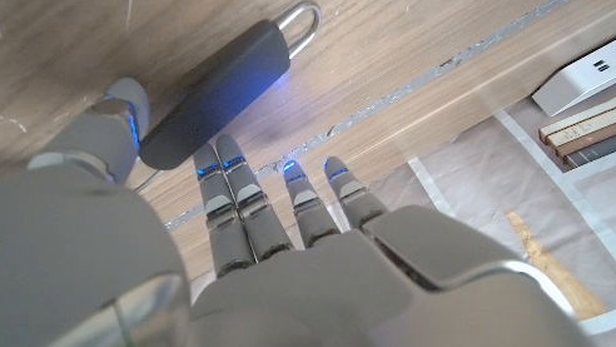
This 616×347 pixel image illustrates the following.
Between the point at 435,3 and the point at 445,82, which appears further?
the point at 445,82

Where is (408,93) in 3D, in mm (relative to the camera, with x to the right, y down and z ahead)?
(91, -68, 277)

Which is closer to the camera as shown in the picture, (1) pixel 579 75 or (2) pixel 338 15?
(2) pixel 338 15

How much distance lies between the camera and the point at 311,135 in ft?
0.822

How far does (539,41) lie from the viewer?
33.2 centimetres

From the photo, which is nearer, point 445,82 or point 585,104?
point 445,82

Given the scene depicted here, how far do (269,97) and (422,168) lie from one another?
40.2cm

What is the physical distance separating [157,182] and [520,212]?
0.504m

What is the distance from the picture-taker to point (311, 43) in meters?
0.159

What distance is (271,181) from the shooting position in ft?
0.949

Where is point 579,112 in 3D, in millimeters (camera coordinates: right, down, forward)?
(423, -88, 509)

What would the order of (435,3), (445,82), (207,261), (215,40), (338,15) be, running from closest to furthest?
(215,40) → (338,15) → (435,3) → (445,82) → (207,261)

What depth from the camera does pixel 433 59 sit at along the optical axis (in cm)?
24.6

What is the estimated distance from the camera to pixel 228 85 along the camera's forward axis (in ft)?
0.442

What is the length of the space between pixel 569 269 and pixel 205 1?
0.539 meters

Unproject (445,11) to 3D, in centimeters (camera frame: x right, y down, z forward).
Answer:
(8.7, -9.6, 20.0)

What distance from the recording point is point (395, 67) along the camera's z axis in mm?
226

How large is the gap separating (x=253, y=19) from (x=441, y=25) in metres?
0.145

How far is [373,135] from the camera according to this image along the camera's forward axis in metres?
0.328

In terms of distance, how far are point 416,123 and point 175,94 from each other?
302mm

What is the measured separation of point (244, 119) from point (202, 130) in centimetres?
4.4

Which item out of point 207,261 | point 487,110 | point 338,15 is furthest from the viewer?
point 487,110

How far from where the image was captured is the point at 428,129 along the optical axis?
1.344ft
